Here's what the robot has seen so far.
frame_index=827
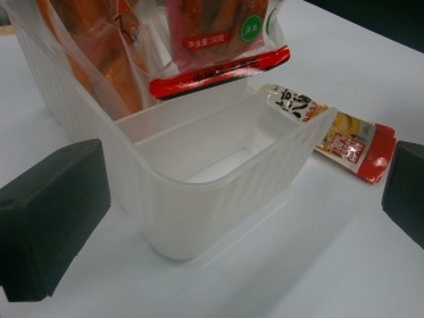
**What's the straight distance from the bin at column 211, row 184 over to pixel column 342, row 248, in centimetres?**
14.7 cm

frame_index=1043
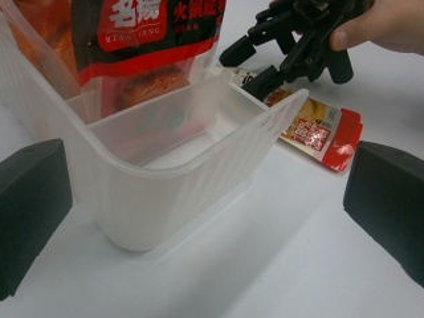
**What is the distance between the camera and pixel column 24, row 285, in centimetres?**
14.5 cm

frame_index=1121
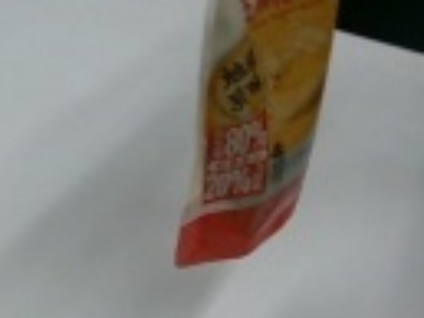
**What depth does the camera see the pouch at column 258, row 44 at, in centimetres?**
22.6 cm

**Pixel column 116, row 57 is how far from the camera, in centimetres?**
52.1 cm

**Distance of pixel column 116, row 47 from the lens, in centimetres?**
53.7 cm

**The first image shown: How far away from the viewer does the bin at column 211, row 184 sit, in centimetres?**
11.9 cm

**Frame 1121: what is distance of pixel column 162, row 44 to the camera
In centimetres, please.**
55.5 cm

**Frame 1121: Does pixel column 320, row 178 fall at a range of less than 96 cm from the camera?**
yes

